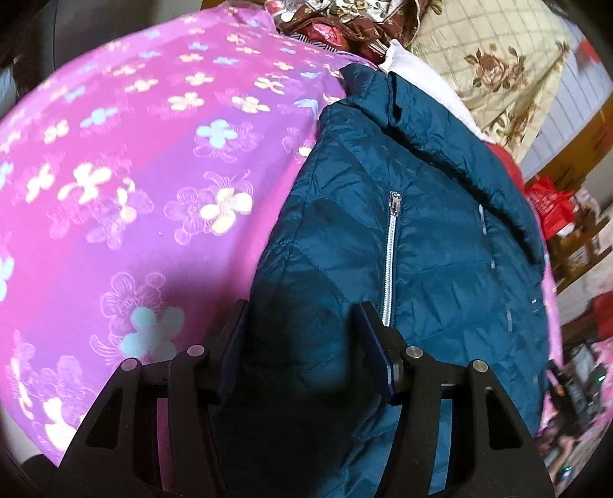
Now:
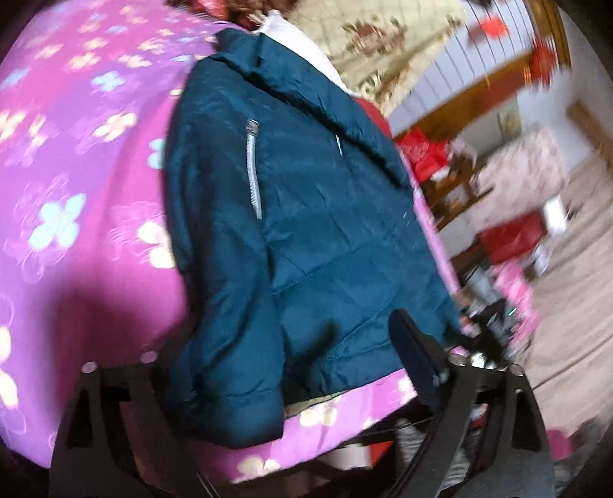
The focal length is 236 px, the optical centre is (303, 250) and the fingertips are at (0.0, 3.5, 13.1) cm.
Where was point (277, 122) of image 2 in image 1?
[422, 194]
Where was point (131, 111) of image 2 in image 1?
[247, 184]
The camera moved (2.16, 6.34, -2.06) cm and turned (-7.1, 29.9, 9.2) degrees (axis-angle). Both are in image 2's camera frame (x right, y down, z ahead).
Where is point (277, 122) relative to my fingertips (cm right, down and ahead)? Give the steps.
Match in image 1: (422, 194)
Lens distortion: too large to triangulate
Depth ≈ 25.7 cm
Right of the camera ≈ -3.2 cm
Down from the camera ≈ -15.6 cm
Offset = (right, down, depth) − fingertips = (-3.2, -15.6, 25.7) − (0.0, 3.5, 13.1) = (-3.2, -19.1, 12.6) cm
Between the fingers? no
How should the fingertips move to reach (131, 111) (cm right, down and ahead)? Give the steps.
Match in image 1: (247, 184)
Lens distortion: too large to triangulate
Depth ≈ 14.2 cm
Right of the camera ≈ -15.5 cm
Down from the camera ≈ -12.5 cm
Offset = (right, down, depth) − fingertips = (-15.5, -12.5, 14.2) − (0.0, 3.5, 13.1) = (-15.5, -16.0, 1.1) cm
Between the fingers? no
